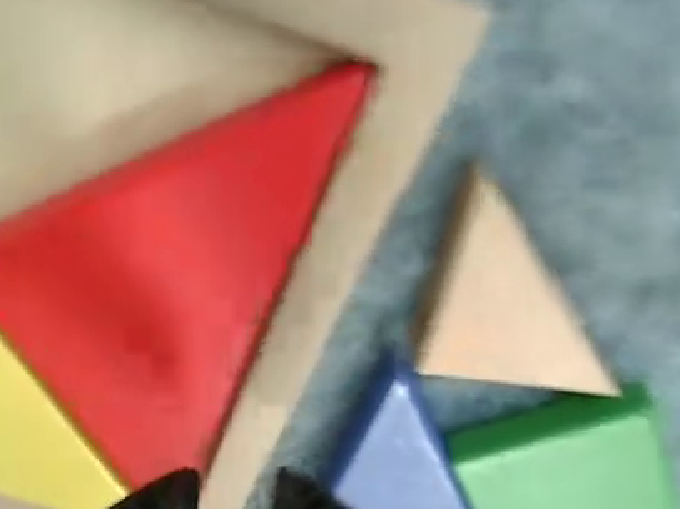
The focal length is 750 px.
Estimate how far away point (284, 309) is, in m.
0.12
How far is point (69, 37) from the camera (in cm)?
10.3
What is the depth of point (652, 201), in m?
0.11
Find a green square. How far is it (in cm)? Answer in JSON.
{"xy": [567, 478], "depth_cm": 13.5}
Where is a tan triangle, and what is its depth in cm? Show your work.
Location: (507, 311)
Edges: (412, 356), (552, 274)
Size in the image = sqrt((552 - 412)**2 + (356 - 274)**2) = 162 px
Real size ~ 2.5 cm
Distance = focal length * real size / size in the image = 750 * 2.5 / 162 = 11.6 cm
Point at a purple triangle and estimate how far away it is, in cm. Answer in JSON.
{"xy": [408, 486], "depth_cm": 14.0}
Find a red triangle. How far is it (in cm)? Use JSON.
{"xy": [157, 311], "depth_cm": 12.0}
